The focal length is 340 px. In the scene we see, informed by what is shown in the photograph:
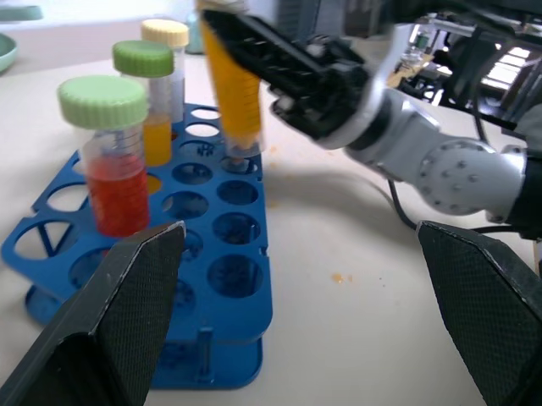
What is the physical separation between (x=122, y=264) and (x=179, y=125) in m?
0.23

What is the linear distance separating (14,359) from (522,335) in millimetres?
201

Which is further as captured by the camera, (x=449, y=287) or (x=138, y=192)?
(x=138, y=192)

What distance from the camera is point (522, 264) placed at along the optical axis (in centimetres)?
6.9

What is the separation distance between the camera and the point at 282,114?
9.07 inches

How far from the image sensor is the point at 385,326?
0.679 ft

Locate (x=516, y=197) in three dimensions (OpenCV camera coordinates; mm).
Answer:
(169, -5, 227)

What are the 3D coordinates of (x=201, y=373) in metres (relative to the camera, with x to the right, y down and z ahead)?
(-0.034, 0.083, 0.161)

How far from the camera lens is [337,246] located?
10.18 inches

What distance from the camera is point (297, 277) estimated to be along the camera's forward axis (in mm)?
228

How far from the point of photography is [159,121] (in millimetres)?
215

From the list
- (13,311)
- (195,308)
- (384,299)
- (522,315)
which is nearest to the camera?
(522,315)

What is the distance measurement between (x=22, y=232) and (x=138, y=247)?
0.436 feet

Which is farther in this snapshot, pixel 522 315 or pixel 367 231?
pixel 367 231

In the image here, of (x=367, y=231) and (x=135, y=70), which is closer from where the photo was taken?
(x=135, y=70)

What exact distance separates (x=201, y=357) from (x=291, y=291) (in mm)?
83

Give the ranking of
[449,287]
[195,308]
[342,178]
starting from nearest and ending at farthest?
[449,287] < [195,308] < [342,178]

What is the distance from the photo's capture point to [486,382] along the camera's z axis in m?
0.07

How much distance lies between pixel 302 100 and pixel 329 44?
0.05m

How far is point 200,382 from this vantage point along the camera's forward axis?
0.526 ft

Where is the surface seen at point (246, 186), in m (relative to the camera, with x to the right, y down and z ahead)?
(-0.017, -0.012, 0.232)

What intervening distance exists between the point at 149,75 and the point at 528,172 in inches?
9.97

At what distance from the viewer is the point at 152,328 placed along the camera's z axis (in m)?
0.08
